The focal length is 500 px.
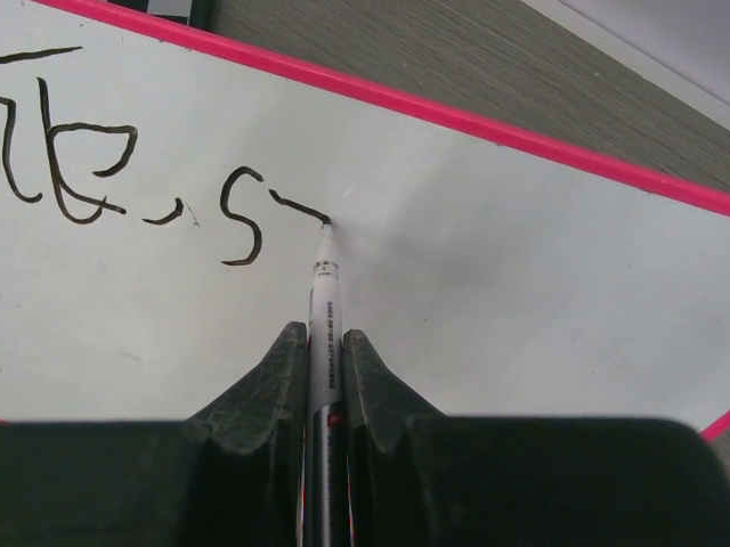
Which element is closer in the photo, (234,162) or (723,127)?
(234,162)

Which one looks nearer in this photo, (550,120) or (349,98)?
(349,98)

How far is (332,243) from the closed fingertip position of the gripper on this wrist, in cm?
3.8

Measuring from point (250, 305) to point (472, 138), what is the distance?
0.12 metres

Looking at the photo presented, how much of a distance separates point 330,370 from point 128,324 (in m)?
0.17

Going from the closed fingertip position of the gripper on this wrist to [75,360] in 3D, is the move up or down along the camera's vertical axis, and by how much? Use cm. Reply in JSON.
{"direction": "down", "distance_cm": 2.9}

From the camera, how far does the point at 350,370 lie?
107 millimetres

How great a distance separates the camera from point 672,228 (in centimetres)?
16.5

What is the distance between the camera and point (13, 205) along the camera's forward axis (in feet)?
0.68

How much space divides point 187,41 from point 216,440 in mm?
149

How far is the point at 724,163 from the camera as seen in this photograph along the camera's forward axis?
417 mm

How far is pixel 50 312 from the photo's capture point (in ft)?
0.81

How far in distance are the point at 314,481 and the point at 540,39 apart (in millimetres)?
438

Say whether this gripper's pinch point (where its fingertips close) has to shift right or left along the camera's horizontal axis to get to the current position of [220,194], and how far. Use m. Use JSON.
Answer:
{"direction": "left", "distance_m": 0.042}

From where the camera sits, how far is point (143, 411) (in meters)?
0.28

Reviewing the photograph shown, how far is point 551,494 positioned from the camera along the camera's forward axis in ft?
0.10

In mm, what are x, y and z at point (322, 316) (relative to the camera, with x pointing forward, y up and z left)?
(137, -12, 12)

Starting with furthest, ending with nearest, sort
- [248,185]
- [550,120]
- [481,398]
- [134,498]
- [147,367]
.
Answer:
1. [550,120]
2. [147,367]
3. [481,398]
4. [248,185]
5. [134,498]

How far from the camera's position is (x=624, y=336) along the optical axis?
19.0cm

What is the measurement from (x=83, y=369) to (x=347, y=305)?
172mm

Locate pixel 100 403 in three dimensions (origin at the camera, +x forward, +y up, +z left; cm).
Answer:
(28.3, -7.8, 15.8)

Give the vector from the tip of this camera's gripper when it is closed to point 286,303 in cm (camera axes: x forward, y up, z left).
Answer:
(6.0, 0.7, 2.2)

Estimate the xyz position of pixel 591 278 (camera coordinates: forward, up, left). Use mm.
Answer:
(179, -2, -80)

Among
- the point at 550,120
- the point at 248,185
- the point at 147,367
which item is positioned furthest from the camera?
the point at 550,120

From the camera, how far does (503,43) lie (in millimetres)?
425

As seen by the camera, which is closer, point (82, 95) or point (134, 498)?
point (134, 498)

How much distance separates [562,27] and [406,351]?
358 mm
